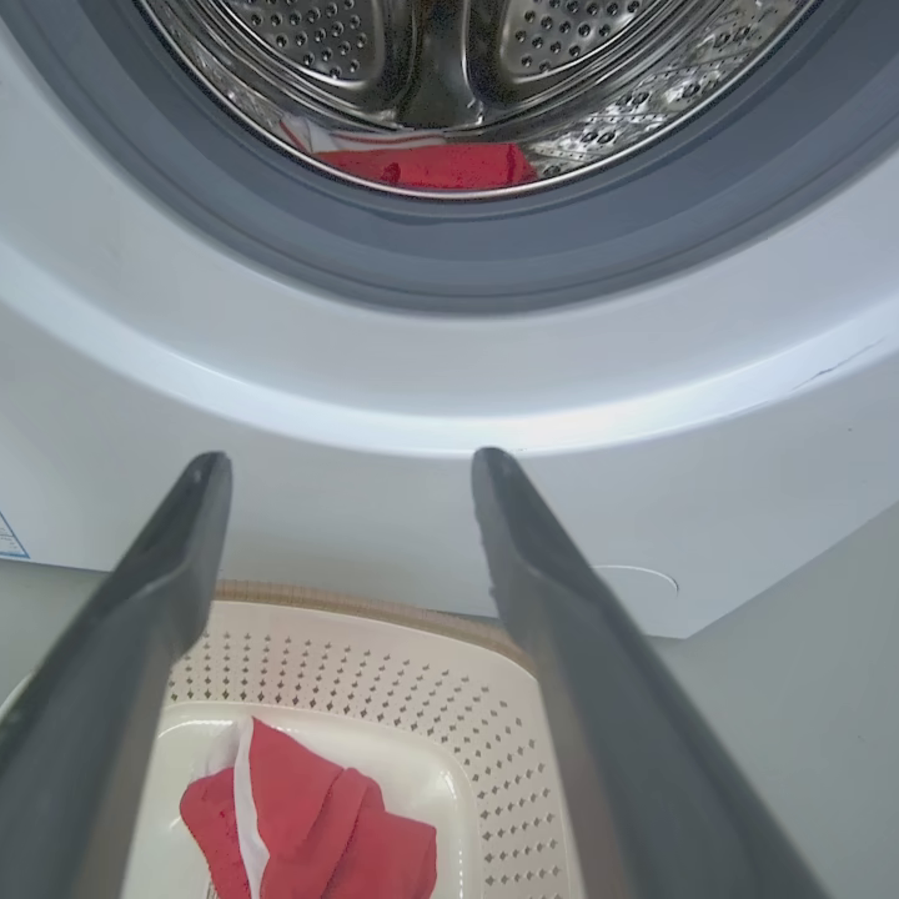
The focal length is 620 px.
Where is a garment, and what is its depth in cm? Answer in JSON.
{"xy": [319, 824], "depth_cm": 38.8}
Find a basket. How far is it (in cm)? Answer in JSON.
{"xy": [493, 774], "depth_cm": 41.5}
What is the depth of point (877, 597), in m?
0.587
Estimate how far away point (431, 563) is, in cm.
43.6
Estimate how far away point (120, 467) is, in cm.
36.7
